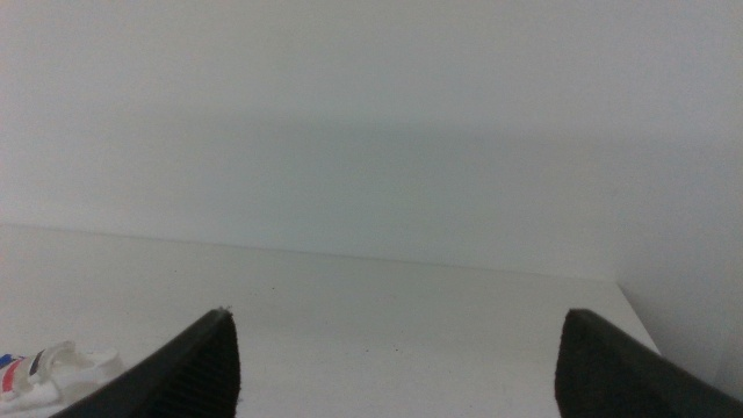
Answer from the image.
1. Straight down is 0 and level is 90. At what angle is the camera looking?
Approx. 71°.
